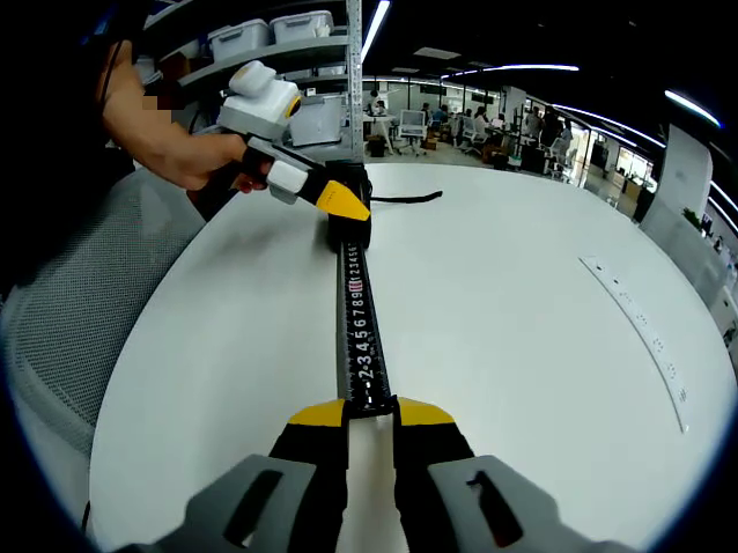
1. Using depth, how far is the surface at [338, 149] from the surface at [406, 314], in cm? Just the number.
99.2
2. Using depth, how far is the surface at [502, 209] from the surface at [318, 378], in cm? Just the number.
38.0
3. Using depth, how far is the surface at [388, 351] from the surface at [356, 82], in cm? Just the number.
103.5
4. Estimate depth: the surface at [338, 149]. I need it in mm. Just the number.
973
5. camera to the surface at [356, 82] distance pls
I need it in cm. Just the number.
76.5
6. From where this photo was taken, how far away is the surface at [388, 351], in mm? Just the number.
166
